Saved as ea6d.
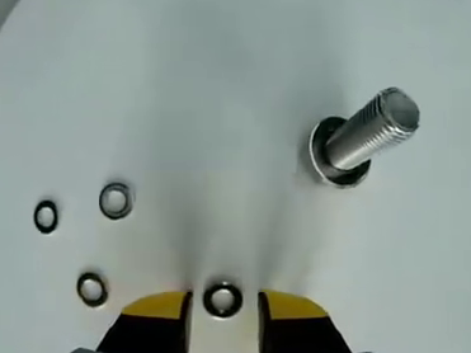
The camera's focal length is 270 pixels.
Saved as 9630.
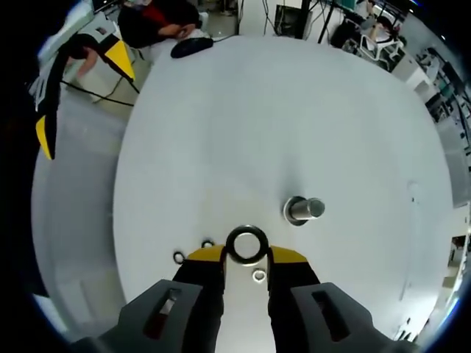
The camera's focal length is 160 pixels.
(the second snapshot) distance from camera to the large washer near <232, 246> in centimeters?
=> I'd estimate 12.2 centimetres.
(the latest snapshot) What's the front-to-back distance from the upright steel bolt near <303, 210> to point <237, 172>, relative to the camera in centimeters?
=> Approximately 6.9 centimetres.
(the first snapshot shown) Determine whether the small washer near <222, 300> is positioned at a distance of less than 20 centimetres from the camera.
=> Yes
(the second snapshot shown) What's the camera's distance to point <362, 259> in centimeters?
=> The depth is 16.2 centimetres.
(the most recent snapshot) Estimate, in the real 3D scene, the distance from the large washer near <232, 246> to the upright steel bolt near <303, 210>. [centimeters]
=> Around 7.0 centimetres.
